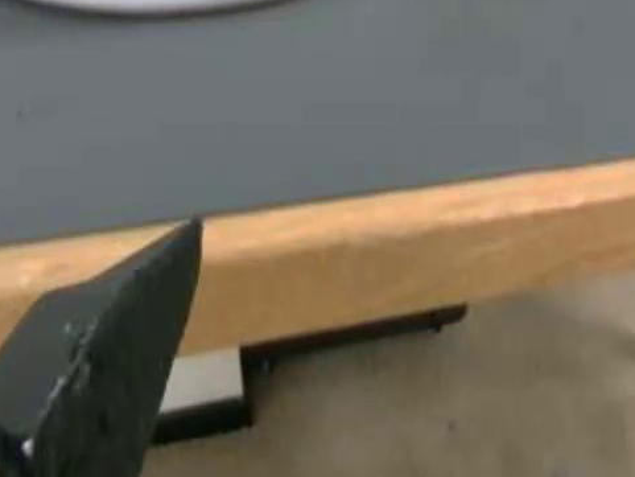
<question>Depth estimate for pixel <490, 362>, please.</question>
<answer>47.6 inches</answer>
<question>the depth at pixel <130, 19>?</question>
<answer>9.6 inches</answer>
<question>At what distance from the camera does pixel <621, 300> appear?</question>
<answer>51.8 inches</answer>
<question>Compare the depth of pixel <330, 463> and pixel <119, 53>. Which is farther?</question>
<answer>pixel <330, 463></answer>
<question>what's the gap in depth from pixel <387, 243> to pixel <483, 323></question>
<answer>44.1 inches</answer>
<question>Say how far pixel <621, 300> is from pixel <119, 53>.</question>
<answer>51.8 inches</answer>
